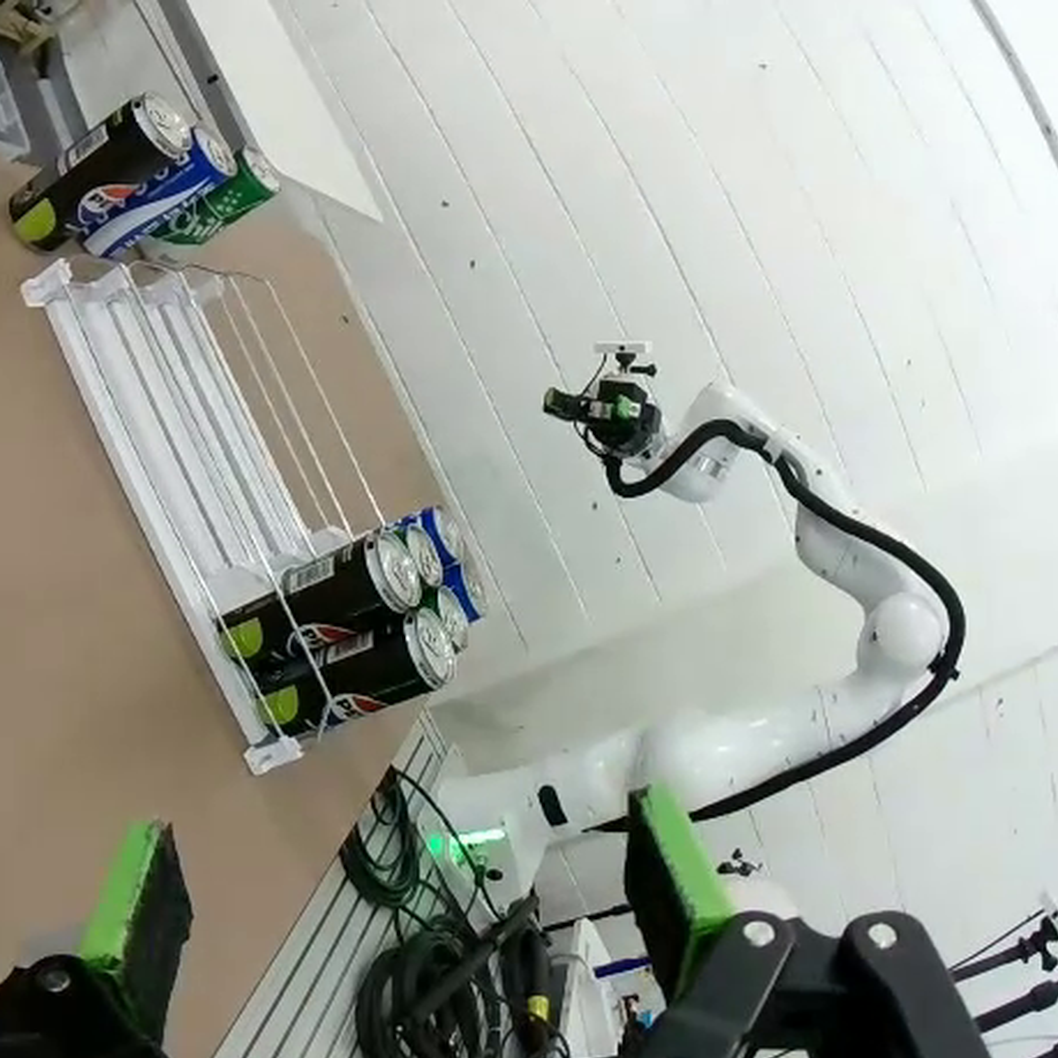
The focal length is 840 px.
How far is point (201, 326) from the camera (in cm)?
70.7
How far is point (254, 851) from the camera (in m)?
0.53
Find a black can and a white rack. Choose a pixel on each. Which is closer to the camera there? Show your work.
Black can: pixel (388, 667), depth ~ 53.3 cm
White rack: pixel (224, 524), depth ~ 63.0 cm
Depths: 53.3 < 63.0
Closer to the camera: black can
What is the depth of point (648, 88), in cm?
173.6
